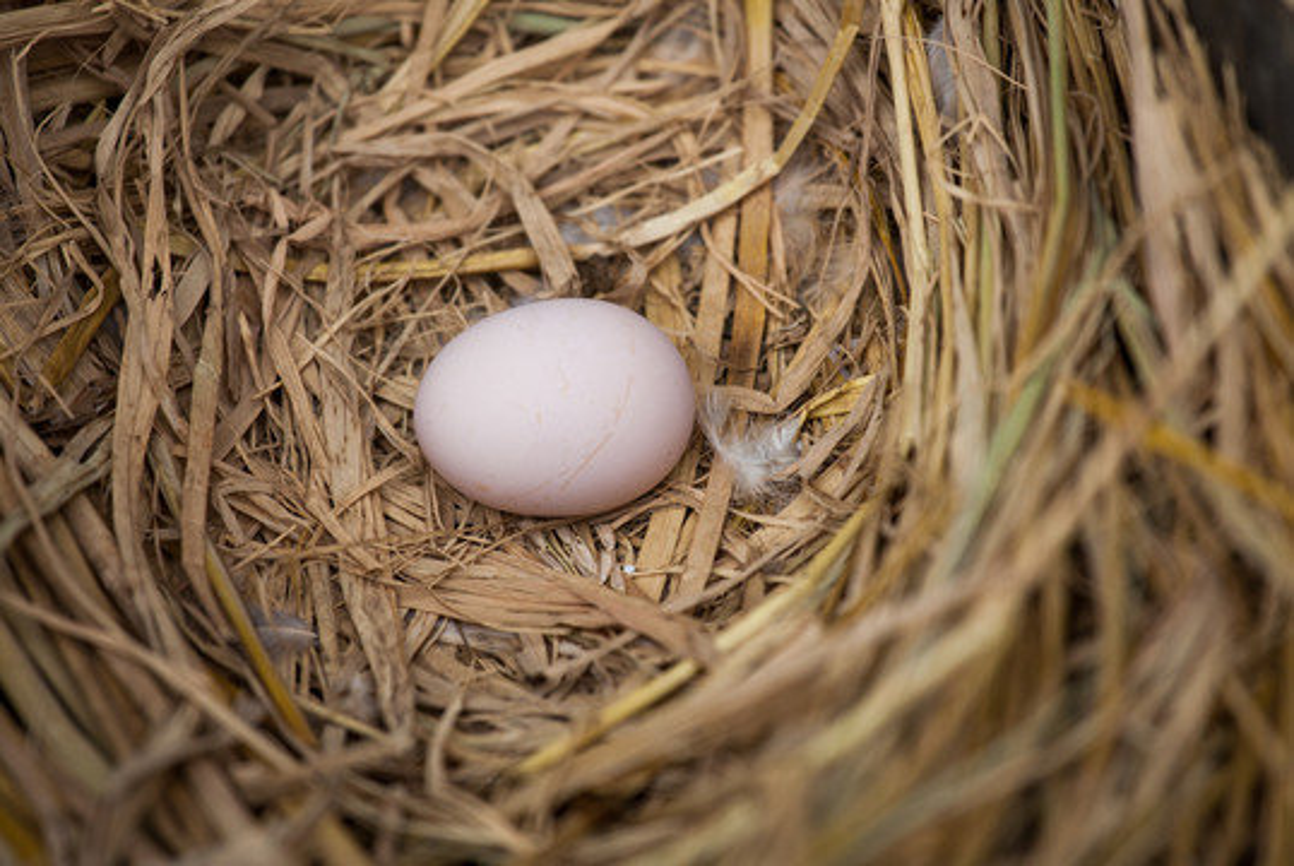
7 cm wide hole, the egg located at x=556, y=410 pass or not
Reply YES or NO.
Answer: YES
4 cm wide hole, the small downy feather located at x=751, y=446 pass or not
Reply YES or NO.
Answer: YES
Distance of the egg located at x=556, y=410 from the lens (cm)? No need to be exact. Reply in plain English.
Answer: Somewhere near 30 cm.
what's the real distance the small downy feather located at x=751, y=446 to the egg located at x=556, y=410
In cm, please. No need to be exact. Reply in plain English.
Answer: Roughly 5 cm in a straight line.
